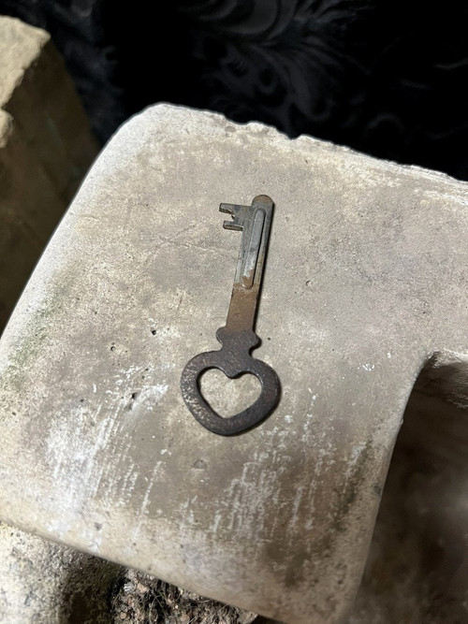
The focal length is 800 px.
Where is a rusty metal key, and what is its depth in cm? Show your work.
Position in the image: (239, 327)
Opposite edges: (224, 434), (259, 195)
Apparent span = sqrt((259 - 224)**2 + (434 - 195)**2) = 242 px
Physical span ~ 6.5 cm
Distance from the camera = focal length * physical span / apparent span = 800 * 6.5 / 242 = 21.5 cm
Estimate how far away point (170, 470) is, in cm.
20.3
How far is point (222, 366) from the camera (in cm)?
21.1
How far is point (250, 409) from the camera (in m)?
0.206
